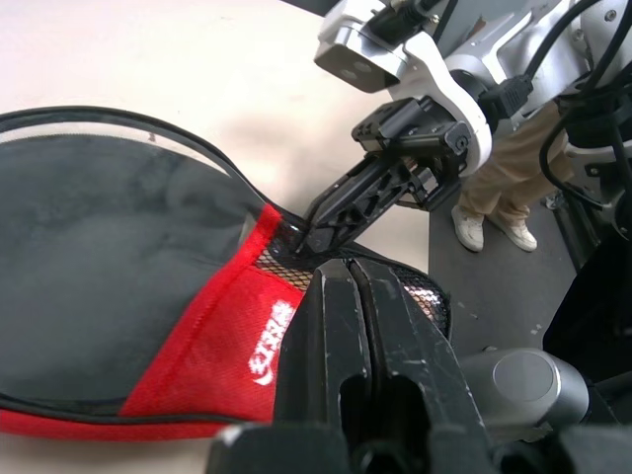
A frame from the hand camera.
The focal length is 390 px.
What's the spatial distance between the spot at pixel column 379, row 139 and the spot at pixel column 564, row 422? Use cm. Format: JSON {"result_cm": 33.1}
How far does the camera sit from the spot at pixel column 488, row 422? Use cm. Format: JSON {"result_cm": 37.3}
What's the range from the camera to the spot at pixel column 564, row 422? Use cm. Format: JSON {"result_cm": 35.4}
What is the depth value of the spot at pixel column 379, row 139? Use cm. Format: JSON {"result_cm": 19.9}
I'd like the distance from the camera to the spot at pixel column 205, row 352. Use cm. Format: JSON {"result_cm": 16.6}
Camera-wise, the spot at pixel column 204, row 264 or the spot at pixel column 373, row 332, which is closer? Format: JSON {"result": "spot at pixel column 373, row 332"}
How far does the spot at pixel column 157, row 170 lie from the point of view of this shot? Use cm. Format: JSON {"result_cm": 22.9}
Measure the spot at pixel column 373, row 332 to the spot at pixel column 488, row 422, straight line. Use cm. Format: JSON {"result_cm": 37.9}
